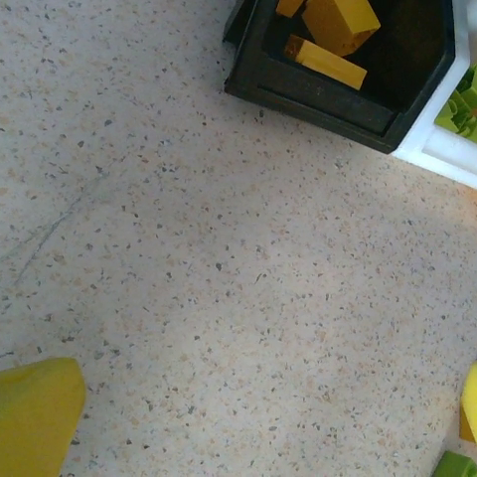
How far is it from the fingertips to the faint scratch at (x=49, y=233)? [centimetres] No need to be exact.
=> 14 cm.
